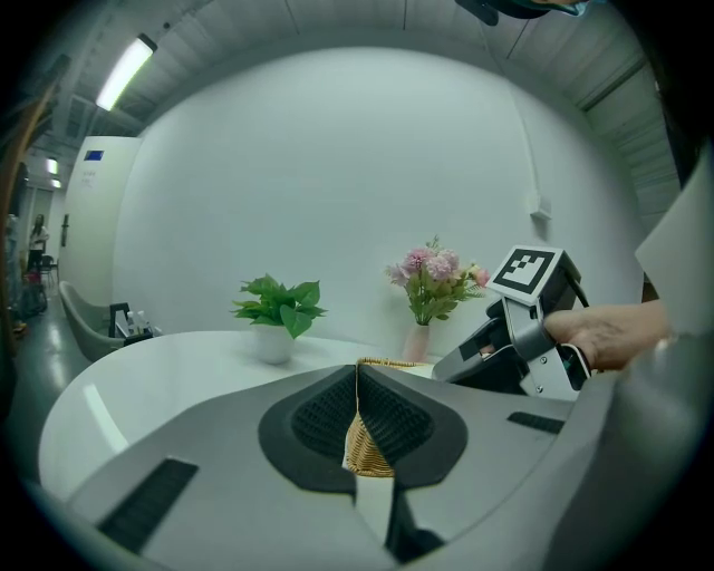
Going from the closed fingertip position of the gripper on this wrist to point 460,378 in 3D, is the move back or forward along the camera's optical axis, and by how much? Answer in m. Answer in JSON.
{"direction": "forward", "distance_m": 0.044}

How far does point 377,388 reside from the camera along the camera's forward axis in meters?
0.085

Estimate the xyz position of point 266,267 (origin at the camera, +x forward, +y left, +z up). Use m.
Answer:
(0.534, 0.306, 0.059)

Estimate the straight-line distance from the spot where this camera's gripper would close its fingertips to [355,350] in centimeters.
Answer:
39.2

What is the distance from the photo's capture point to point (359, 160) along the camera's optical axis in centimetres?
47.8

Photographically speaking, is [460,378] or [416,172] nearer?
[460,378]

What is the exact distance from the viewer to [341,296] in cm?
51.9

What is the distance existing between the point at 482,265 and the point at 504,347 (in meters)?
0.455

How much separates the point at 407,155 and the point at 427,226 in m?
0.254

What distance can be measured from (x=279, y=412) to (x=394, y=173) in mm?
602

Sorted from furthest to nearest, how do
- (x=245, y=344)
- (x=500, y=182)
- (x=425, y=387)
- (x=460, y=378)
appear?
1. (x=500, y=182)
2. (x=245, y=344)
3. (x=460, y=378)
4. (x=425, y=387)

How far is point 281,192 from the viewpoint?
0.510 metres

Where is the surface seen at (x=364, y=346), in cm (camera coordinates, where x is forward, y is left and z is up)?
(51.3, -2.7, -19.6)

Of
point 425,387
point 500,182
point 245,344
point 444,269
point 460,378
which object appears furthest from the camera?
point 500,182

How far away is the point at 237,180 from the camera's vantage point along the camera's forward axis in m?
0.524

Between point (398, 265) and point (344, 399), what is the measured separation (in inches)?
12.18

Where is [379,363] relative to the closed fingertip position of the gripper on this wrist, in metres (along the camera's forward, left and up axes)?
(0.148, -0.031, -0.075)

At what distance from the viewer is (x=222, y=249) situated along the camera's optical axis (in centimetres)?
54.8

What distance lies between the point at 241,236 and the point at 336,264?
1.232 ft

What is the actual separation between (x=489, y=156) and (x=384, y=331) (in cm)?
74.7

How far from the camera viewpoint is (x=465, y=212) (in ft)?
1.518

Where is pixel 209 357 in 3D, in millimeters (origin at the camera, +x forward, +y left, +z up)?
(288, 326, -163)

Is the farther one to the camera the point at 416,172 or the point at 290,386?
the point at 416,172

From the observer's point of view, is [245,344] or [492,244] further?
[492,244]

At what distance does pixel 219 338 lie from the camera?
37.2 centimetres

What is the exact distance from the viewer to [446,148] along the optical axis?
0.447m

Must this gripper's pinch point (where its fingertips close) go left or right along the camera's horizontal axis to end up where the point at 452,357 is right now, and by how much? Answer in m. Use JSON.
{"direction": "right", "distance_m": 0.103}
